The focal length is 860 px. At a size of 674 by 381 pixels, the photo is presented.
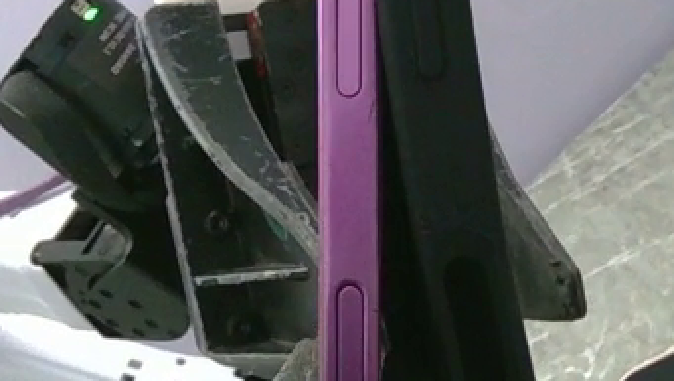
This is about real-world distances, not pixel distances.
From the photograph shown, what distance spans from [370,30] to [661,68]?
2.121 ft

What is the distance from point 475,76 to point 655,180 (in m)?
0.532

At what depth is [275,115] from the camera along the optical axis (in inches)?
9.72

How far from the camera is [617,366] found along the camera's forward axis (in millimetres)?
502

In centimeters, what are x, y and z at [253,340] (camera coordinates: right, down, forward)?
(-2.3, 4.2, 24.1)

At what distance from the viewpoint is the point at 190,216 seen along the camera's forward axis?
9.46 inches

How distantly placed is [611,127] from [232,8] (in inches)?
19.79

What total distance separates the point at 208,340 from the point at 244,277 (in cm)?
2.2

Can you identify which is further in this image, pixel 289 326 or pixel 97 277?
pixel 97 277

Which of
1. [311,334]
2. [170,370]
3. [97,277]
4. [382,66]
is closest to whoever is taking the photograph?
[382,66]

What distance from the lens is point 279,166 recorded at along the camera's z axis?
0.719 ft

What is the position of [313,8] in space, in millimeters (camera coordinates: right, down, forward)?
(-7, -54, 265)

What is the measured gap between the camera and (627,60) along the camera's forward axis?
0.730 m

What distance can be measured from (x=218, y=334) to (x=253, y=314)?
11 millimetres

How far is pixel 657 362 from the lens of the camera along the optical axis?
1.513ft

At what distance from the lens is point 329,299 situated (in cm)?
10.6

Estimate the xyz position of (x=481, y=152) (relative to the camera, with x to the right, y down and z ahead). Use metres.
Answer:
(0.019, -0.005, 0.109)

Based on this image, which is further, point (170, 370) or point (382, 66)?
point (170, 370)

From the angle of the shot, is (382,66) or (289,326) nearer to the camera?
(382,66)

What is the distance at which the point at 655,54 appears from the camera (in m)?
0.730

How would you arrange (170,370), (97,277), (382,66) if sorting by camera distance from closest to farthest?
(382,66) < (97,277) < (170,370)

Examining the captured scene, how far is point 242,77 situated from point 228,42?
0.011 meters

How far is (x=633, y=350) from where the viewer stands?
50.0 cm
